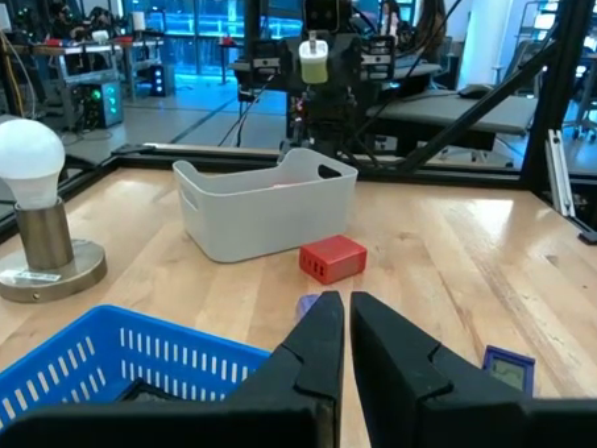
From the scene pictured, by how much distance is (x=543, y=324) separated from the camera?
16.26 inches

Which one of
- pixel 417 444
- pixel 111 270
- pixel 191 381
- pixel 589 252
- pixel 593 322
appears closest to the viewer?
pixel 417 444

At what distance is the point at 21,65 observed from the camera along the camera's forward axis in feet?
11.710

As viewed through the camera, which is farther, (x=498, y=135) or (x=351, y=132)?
(x=498, y=135)

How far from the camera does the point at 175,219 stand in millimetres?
622

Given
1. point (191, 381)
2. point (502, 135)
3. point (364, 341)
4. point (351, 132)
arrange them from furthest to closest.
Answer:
1. point (502, 135)
2. point (351, 132)
3. point (191, 381)
4. point (364, 341)

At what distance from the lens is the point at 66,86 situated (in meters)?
3.718

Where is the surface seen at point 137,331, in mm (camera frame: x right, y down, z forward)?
(-112, 75, 298)

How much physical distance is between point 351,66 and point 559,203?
1.448ft

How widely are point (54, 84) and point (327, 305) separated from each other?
4.546m

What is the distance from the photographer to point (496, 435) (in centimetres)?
4.0

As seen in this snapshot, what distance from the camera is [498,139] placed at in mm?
1044

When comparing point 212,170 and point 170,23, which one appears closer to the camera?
point 212,170

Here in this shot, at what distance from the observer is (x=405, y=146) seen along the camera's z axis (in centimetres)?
120.0

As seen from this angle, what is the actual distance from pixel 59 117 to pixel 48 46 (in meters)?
0.599

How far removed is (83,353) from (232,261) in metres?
0.228

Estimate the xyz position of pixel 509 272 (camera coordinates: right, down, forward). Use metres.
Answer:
(0.254, 0.058, 0.508)

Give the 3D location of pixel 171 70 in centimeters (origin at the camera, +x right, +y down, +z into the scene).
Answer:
(-129.6, -157.1, 440.2)

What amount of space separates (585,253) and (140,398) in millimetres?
568

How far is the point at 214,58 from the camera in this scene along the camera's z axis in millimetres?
4357

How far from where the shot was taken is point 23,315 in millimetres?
400

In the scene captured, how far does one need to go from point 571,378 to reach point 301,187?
32.0 centimetres
